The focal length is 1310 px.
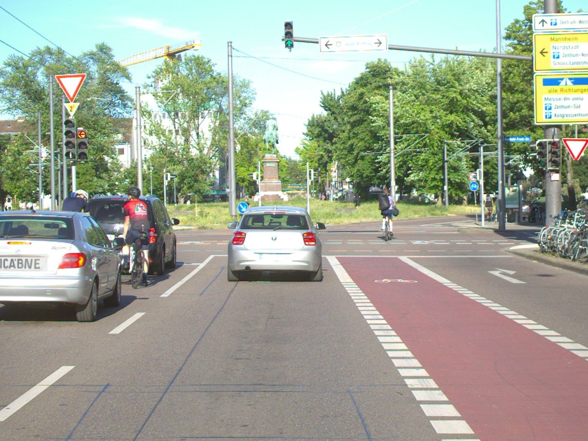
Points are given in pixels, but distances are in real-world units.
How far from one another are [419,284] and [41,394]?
14582mm

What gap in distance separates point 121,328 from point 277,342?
2483mm

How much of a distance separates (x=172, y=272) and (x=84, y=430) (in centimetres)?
1771

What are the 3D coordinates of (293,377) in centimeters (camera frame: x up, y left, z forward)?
(-136, 0, 1145)

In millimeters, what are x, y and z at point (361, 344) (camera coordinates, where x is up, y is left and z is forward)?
(-1327, -730, 14102)

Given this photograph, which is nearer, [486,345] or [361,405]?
[361,405]

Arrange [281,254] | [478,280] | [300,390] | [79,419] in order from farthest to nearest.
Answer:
[478,280]
[281,254]
[300,390]
[79,419]

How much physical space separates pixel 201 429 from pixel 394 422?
1360mm

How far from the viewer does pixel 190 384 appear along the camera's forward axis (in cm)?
1112

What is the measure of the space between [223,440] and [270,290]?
14.4 metres

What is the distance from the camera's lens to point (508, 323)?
655 inches

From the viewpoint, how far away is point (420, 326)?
1603 centimetres

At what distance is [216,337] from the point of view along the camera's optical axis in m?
15.0

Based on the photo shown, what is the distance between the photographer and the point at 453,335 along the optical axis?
14994 millimetres

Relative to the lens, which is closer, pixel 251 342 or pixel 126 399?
pixel 126 399

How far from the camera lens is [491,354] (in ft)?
43.2

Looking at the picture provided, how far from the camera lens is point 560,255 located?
32924 mm

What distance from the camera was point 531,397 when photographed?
10289 millimetres

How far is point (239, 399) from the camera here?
1021cm

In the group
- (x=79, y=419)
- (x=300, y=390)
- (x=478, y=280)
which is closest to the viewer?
(x=79, y=419)

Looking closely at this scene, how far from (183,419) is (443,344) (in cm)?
533

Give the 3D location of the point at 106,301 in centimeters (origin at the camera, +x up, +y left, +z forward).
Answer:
(-103, 239, 1679)

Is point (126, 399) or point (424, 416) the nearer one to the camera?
point (424, 416)
